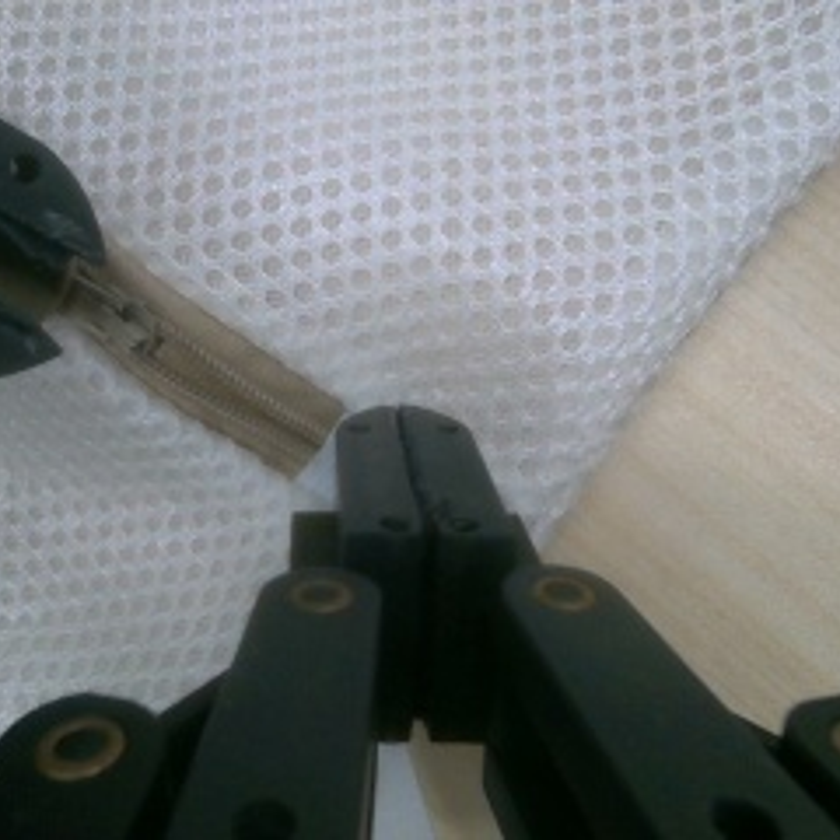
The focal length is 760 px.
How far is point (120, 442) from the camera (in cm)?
11.2
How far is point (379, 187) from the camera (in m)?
0.108
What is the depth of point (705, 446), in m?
0.106
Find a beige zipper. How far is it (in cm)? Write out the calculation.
Pixel: (197, 362)
Edge pixels: (118, 357), (163, 282)
Apparent size = sqrt((163 - 118)^2 + (357 - 282)^2) = 87 px
True size: about 1.3 cm
Distance = focal length * true size / apparent size = 760 * 1.3 / 87 = 11.4 cm
